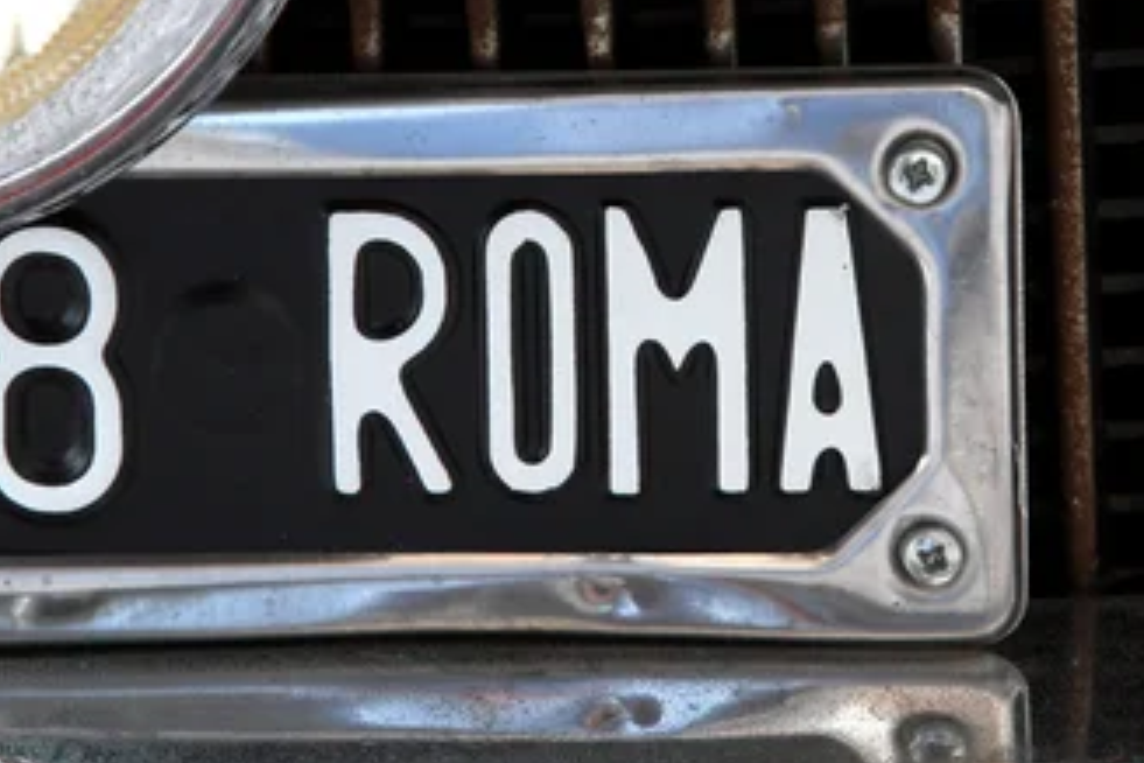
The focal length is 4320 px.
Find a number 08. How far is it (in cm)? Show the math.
Pixel: (50, 362)
Edges: (43, 229), (57, 512)
Apparent size = √((57 - 43)² + (512 - 229)²) = 283 px
True size ≈ 3.5 cm
Distance = focal length · true size / apparent size = 4320 · 3.5 / 283 = 53.4 cm
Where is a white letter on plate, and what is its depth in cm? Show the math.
Pixel: (379, 355)
Edges: (362, 491), (379, 215)
Apparent size = √((379 - 362)² + (491 - 215)²) = 277 px
True size ≈ 3.5 cm
Distance = focal length · true size / apparent size = 4320 · 3.5 / 277 = 54.6 cm
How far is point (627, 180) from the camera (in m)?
0.535
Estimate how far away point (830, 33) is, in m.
0.543
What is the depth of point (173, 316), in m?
0.540
